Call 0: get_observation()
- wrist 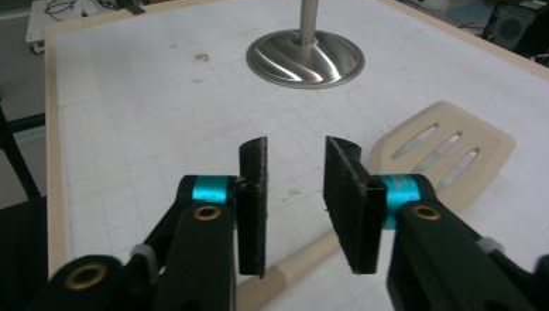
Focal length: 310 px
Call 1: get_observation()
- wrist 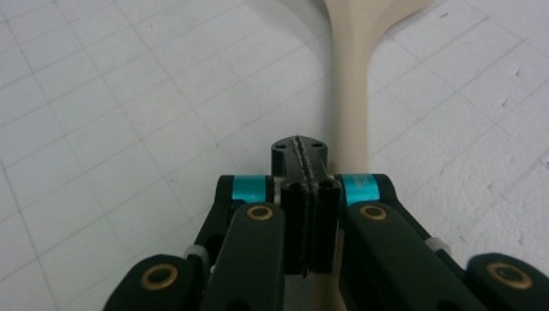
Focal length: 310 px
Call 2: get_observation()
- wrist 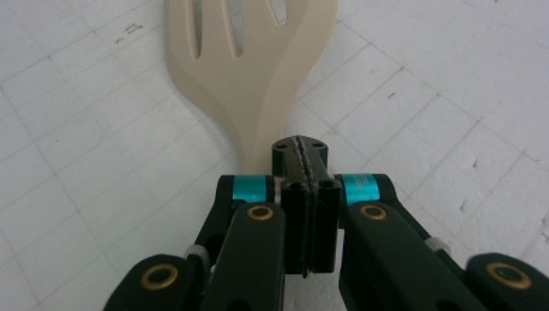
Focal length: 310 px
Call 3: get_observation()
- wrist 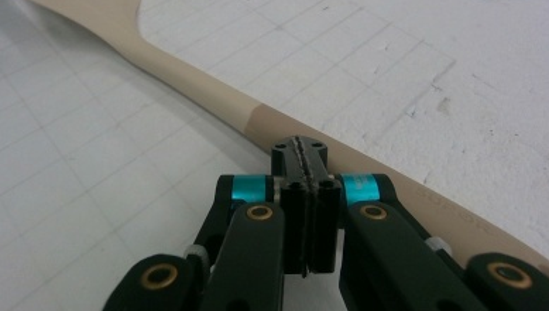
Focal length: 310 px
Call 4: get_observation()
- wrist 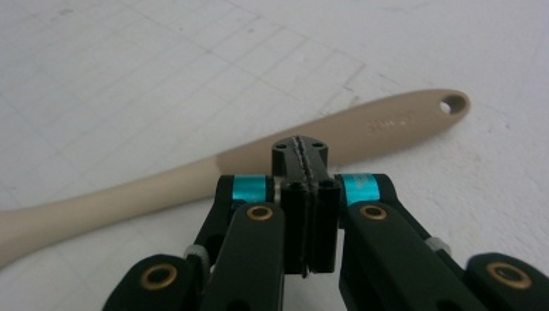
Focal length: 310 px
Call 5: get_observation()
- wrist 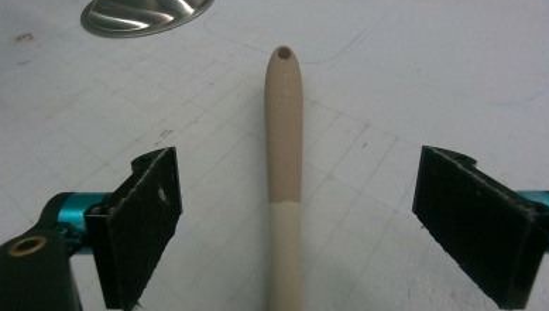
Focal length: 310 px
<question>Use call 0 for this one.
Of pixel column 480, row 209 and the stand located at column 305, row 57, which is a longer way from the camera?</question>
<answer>The stand located at column 305, row 57.</answer>
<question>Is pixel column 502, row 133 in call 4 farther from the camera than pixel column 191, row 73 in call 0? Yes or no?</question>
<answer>No.</answer>
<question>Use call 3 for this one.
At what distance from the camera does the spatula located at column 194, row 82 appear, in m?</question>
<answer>0.133 m.</answer>
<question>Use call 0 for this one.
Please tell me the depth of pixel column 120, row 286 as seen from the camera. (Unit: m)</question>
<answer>0.052 m.</answer>
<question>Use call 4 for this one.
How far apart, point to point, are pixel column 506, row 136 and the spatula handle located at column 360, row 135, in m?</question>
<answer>0.083 m.</answer>
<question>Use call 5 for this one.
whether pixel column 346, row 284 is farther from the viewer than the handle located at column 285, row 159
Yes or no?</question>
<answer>No.</answer>
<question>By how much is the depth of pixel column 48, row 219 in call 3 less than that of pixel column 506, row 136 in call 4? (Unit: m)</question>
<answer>0.045 m.</answer>
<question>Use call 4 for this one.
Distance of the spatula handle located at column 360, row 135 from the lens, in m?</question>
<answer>0.118 m.</answer>
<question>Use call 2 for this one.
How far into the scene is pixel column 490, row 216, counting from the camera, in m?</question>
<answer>0.113 m.</answer>
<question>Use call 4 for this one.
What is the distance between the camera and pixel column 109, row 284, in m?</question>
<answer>0.105 m.</answer>
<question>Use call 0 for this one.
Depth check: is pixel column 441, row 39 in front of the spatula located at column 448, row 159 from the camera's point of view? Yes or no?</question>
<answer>No.</answer>
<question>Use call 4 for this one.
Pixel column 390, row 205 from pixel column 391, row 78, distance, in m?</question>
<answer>0.115 m.</answer>
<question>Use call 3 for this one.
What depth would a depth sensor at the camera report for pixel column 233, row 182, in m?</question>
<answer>0.078 m.</answer>
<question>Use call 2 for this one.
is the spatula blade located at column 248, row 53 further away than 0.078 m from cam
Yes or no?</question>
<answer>Yes.</answer>
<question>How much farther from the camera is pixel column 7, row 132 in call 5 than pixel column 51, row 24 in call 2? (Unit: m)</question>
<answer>0.063 m.</answer>
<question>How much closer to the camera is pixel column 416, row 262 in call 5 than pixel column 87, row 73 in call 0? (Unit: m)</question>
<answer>0.223 m.</answer>
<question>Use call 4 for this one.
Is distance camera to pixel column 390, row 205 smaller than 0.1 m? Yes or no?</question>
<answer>Yes.</answer>
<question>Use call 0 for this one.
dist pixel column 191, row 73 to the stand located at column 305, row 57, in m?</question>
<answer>0.140 m.</answer>
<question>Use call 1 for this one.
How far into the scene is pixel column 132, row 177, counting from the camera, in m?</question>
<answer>0.113 m.</answer>
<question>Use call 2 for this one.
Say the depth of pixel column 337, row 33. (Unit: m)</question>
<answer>0.149 m.</answer>
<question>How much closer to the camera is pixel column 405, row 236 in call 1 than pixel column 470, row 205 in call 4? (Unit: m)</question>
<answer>0.066 m.</answer>
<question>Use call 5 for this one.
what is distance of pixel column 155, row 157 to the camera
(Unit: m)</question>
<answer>0.085 m.</answer>
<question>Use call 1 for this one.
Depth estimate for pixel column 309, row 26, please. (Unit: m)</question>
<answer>0.146 m.</answer>
